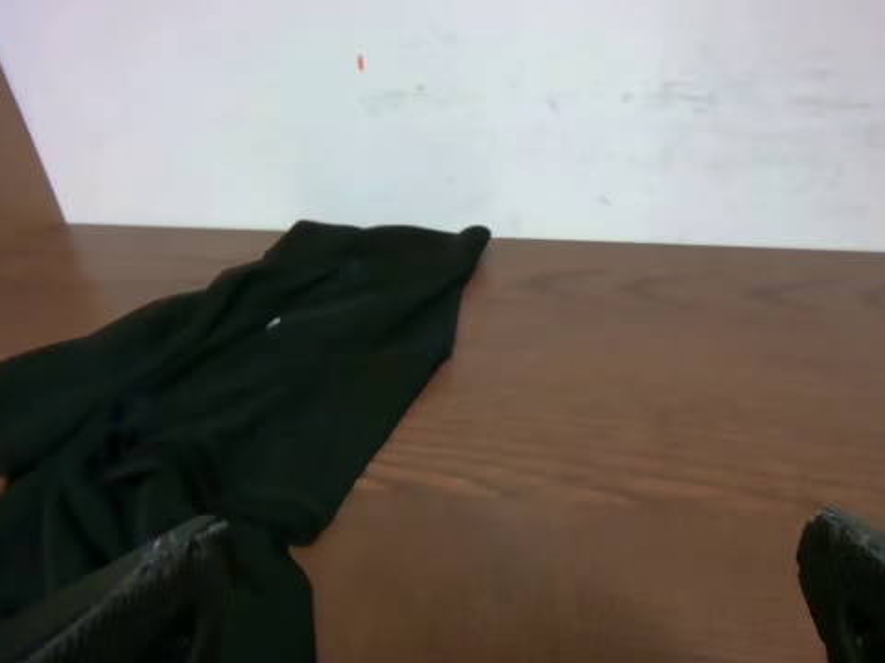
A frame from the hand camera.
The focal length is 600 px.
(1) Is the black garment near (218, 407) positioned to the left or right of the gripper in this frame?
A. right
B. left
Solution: B
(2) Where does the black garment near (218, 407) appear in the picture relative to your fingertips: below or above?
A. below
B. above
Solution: B
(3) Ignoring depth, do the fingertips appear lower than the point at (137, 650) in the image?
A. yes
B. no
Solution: B
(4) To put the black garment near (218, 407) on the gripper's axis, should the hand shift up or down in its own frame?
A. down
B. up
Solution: A
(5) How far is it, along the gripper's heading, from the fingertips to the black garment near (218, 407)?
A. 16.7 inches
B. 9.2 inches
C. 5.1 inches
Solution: B
